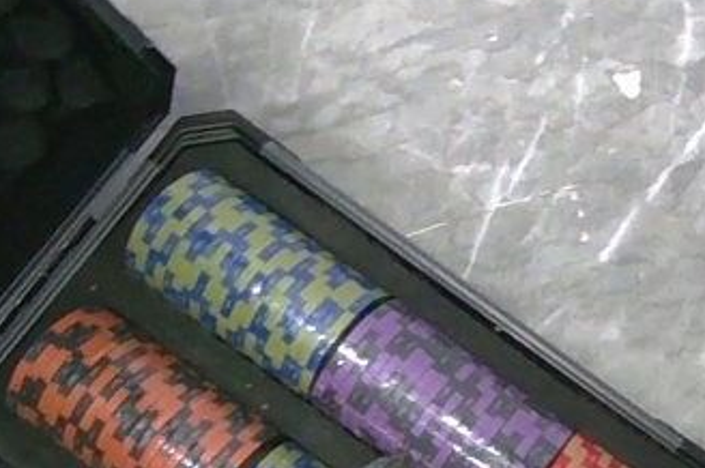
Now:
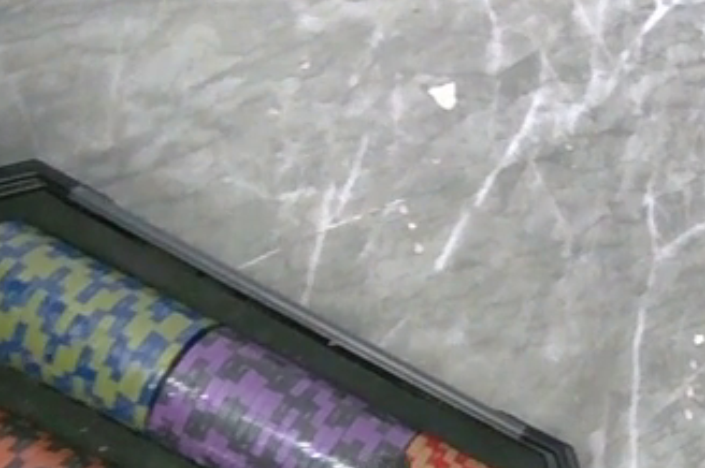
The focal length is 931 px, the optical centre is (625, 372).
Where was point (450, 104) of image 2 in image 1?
[633, 92]
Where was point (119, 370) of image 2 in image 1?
[292, 332]
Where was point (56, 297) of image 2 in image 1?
[241, 252]
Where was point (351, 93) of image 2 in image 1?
[536, 71]
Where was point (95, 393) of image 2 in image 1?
[265, 352]
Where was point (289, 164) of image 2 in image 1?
[465, 137]
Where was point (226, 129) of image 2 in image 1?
[408, 96]
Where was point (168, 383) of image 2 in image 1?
[338, 351]
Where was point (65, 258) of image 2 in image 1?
[251, 213]
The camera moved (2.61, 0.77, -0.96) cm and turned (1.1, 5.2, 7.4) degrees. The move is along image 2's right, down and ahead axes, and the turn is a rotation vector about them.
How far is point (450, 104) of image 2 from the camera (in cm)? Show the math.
In image 1: (633, 92)
Lens distortion: small
Corrected for the turn = (633, 92) rotated by (-1.1, -5.2, -7.4) degrees = (514, 117)
Shift in x = 514 - 450 = 64 px
Pixels from centre = 514 - 625 = -111 px
Depth = (focal length * move right - pixels from centre * move ahead) / shift = (931 * 2.61 - (-111) * (-0.96)) / 64 = (2429.91 - 106.56) / 64 = 2323.35 / 64 = 36.3 cm
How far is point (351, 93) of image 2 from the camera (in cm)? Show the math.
In image 1: (536, 71)
Lens distortion: small
Corrected for the turn = (536, 71) rotated by (-1.1, -5.2, -7.4) degrees = (413, 106)
Shift in x = 413 - 351 = 62 px
Pixels from centre = 413 - 625 = -212 px
Depth = (focal length * move right - pixels from centre * move ahead) / shift = (931 * 2.61 - (-212) * (-0.96)) / 62 = (2429.91 - 203.52) / 62 = 2226.39 / 62 = 35.9 cm
